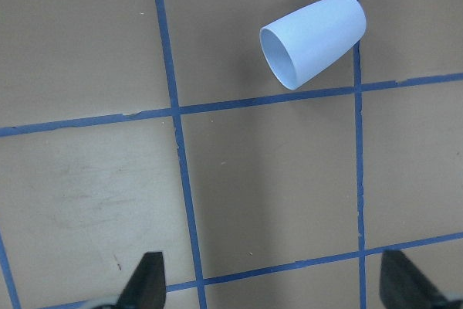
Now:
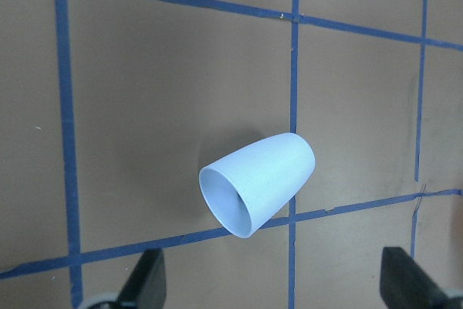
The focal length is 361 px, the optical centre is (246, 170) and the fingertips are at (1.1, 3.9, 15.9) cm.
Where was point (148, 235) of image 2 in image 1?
[227, 96]
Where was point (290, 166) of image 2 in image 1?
[337, 24]
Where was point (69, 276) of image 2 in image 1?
[172, 123]
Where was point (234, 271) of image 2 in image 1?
[301, 132]
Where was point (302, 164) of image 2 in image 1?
[352, 24]
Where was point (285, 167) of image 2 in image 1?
[332, 25]
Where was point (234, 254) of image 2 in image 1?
[300, 117]
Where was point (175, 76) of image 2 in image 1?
out of view
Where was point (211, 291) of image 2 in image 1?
[280, 147]
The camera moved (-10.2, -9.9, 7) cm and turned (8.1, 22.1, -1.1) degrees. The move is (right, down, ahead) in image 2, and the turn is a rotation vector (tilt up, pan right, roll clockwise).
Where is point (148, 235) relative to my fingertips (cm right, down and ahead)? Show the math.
Same point in image 1: (227, 96)
Lens distortion: small
Without the rotation = (227, 96) rotated by (-8.1, -22.1, 1.1) degrees = (80, 142)
Shift in y = 142 - 235 = -93 px
Pixels from centre = 142 - 170 = -28 px
Depth = (focal length * move down - pixels from centre * move ahead) / shift = (361 * (-9.9) - (-28) * 7) / (-93) = (-3573.9 - (-196)) / (-93) = -3377.9 / (-93) = 36.3 cm
Right of the camera = (x - centre x) * depth / focal length = (148 - 246) * 36.3 / 361 = -9.9 cm
Down from the camera = (y - centre y) * depth / focal length = (235 - 170) * 36.3 / 361 = 6.5 cm
From the fingertips = (right, down, depth) - fingertips = (-9.9, 6.5, 36.3) - (1.1, 3.9, 15.9) = (-11.0, 2.6, 20.4) cm
Is that point where the fingertips would close? no
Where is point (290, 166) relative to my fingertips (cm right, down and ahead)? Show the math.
Same point in image 1: (337, 24)
Lens distortion: small
Without the rotation = (337, 24) rotated by (-8.1, -22.1, 1.1) degrees = (197, 84)
Shift in x = 197 - 290 = -93 px
Pixels from centre = 197 - 246 = -49 px
Depth = (focal length * move right - pixels from centre * move ahead) / shift = (361 * (-10.2) - (-49) * 7) / (-93) = (-3682.2 - (-343)) / (-93) = -3339.2 / (-93) = 35.9 cm
Right of the camera = (x - centre x) * depth / focal length = (290 - 246) * 35.9 / 361 = 4.4 cm
Down from the camera = (y - centre y) * depth / focal length = (166 - 170) * 35.9 / 361 = -0.4 cm
From the fingertips = (right, down, depth) - fingertips = (4.4, -0.4, 35.9) - (1.1, 3.9, 15.9) = (3.3, -4.3, 20.0) cm
Is that point where the fingertips would close? no
